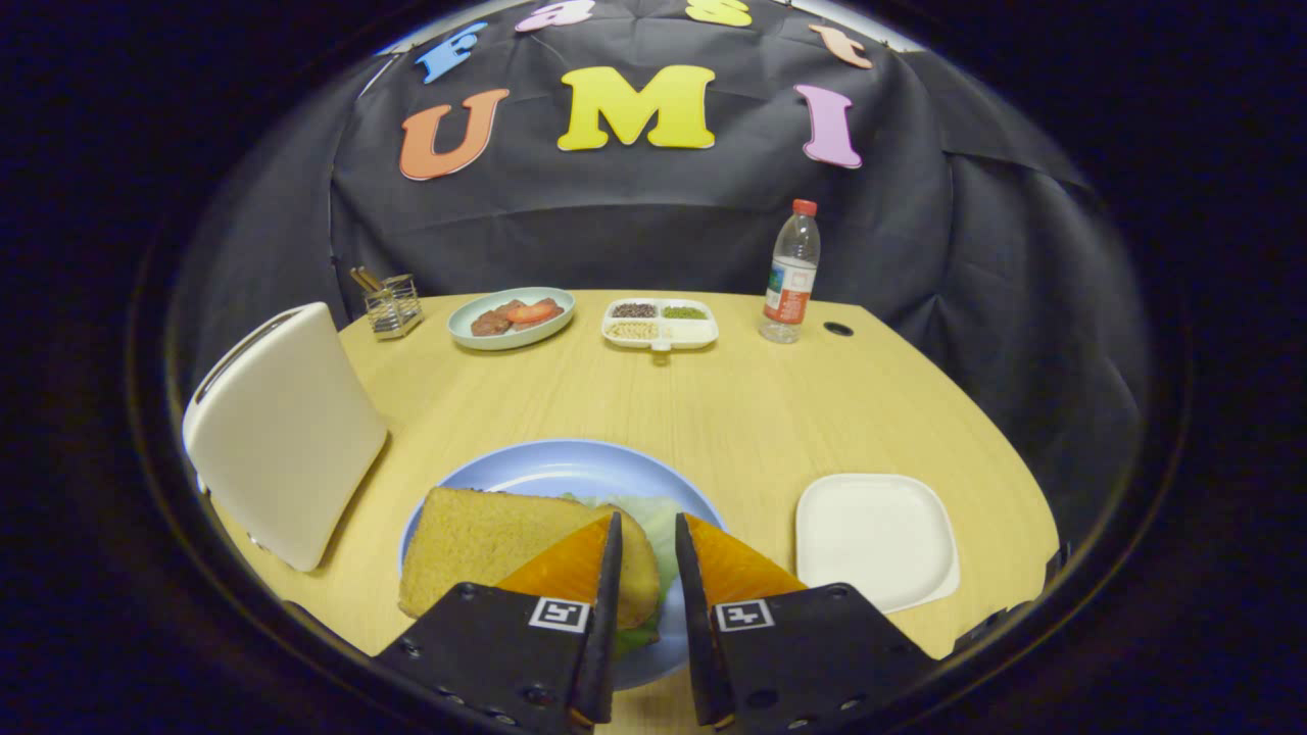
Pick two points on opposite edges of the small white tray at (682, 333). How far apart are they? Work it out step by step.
True size ≈ 16.8 cm
Edges: (600, 324), (717, 324)
Size in pixels = 717 − 600 = 117 px
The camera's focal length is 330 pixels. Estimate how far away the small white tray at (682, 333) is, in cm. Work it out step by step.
Distance from the camera = focal length × true size / size in pixels = 330 × 16.8 / 117 = 47.4 cm
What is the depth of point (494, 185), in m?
0.57
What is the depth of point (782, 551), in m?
0.18
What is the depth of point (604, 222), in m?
0.66
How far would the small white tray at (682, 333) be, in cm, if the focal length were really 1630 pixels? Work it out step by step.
Distance from the camera = focal length × true size / size in pixels = 1630 × 16.8 / 117 = 234.1 cm
